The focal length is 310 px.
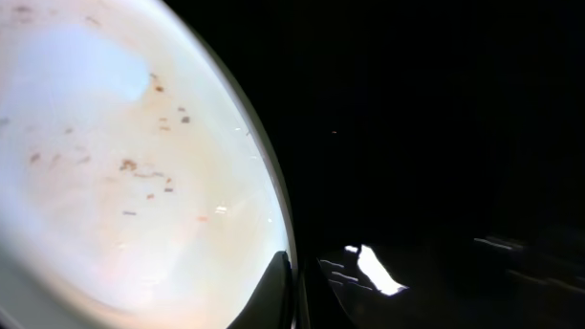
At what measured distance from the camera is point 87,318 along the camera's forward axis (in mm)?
153

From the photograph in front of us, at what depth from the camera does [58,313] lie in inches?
6.11

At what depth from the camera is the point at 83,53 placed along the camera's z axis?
105mm

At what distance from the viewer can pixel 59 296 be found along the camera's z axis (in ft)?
0.512

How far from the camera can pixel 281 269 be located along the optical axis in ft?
0.260

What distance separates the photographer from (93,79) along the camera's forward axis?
108 mm

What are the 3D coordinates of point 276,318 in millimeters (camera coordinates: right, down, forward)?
(-3, 29, 58)

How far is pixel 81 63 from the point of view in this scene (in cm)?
10.6

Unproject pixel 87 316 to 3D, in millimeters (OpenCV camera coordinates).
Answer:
(-103, 76, 154)

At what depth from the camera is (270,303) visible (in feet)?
0.206

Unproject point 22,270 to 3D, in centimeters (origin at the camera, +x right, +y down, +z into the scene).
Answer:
(-13.6, 5.3, 15.4)

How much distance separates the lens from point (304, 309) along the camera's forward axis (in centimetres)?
6.3
